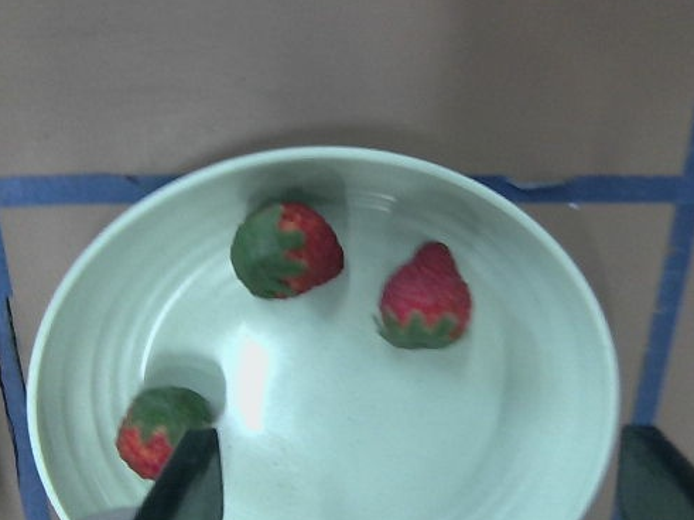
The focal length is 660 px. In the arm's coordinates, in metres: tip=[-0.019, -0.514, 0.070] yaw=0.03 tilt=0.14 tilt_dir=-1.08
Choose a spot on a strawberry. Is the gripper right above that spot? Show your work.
Strawberry: pixel (426, 300)
Going straight down, the gripper lands at: (399, 352)
Offset right in the image ≈ 0.008 m
Offset up in the image ≈ 0.020 m
Image right, in the arm's axes = (cos(yaw), sin(yaw)) = (cos(0.03), sin(0.03)) = (1.000, 0.030)
Image up, in the arm's axes = (-sin(yaw), cos(yaw)) = (-0.030, 1.000)
Move = offset right × image right + offset up × image up = 0.008 × (1.000, 0.030) + 0.020 × (-0.030, 1.000) = (0.007, 0.020) m
New position = tip + move = (-0.019, -0.514) + (0.007, 0.020) = (-0.012, -0.494) m
Distance to move = √(0.007² + 0.020²) = 0.021 m
Lined up (within 0.02 m)? 0.021 ≥ 0.02, so no
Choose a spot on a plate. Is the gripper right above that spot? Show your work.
Plate: pixel (404, 483)
Going straight down, the gripper lands at: (399, 352)
Offset right in the image ≈ 0.003 m
Offset up in the image ≈ -0.061 m
Image right, in the arm's axes = (cos(yaw), sin(yaw)) = (cos(0.03), sin(0.03)) = (1.000, 0.030)
Image up, in the arm's axes = (-sin(yaw), cos(yaw)) = (-0.030, 1.000)
Move = offset right × image right + offset up × image up = 0.003 × (1.000, 0.030) + (-0.061) × (-0.030, 1.000) = (0.005, -0.061) m
New position = tip + move = (-0.019, -0.514) + (0.005, -0.061) = (-0.014, -0.575) m
Distance to move = √(0.005² + (-0.061)²) = 0.061 m
Lined up (within 0.02 m)? 0.061 ≥ 0.02, so no
